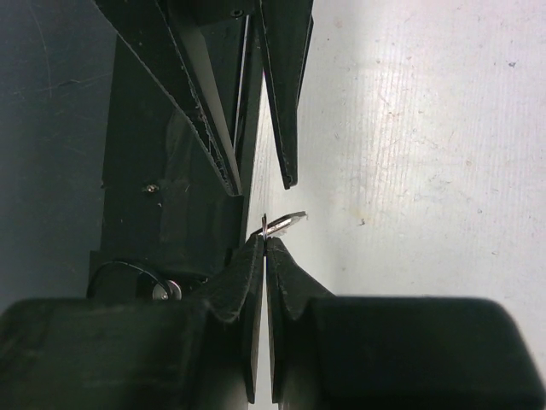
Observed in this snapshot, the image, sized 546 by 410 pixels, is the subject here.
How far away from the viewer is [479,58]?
0.295 meters

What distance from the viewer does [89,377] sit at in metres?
0.029

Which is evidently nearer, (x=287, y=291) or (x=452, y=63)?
(x=287, y=291)

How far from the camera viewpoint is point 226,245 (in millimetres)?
327

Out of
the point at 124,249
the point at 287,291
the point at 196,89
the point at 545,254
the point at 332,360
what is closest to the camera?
the point at 332,360

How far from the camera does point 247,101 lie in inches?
12.93

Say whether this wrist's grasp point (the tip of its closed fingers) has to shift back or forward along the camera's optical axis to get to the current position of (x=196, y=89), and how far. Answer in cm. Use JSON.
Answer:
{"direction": "back", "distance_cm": 3.6}

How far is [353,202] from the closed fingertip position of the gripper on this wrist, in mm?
178

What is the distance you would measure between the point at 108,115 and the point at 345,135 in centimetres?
24.2

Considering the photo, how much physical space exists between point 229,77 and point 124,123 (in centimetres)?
11.9

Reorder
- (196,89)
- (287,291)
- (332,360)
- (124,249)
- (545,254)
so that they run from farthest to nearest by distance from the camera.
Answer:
(124,249) > (545,254) > (196,89) > (287,291) > (332,360)

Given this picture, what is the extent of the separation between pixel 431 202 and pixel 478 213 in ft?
0.133

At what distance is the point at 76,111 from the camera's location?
0.354 m

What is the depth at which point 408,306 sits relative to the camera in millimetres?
33

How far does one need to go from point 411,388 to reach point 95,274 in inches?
14.33

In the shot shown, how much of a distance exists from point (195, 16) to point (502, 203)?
0.938 ft

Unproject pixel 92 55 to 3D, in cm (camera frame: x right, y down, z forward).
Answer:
(-18.9, -15.7, 35.2)

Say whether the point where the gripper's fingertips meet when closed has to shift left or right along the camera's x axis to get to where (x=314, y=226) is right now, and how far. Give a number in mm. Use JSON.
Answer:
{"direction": "right", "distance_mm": 43}

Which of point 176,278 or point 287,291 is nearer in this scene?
point 287,291

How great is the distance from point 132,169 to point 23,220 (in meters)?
0.140

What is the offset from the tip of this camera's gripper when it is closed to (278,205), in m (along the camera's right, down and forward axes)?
(0.010, -0.017, 0.169)

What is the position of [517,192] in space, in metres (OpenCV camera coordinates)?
(0.213, -0.010, 0.287)

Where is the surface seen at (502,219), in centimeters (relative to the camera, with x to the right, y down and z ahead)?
(20.1, 1.4, 28.8)

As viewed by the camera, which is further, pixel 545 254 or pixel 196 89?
pixel 545 254

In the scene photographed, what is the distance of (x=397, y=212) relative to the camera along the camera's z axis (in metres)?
0.302

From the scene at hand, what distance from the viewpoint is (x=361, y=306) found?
34 mm

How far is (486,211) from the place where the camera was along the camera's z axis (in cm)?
29.1
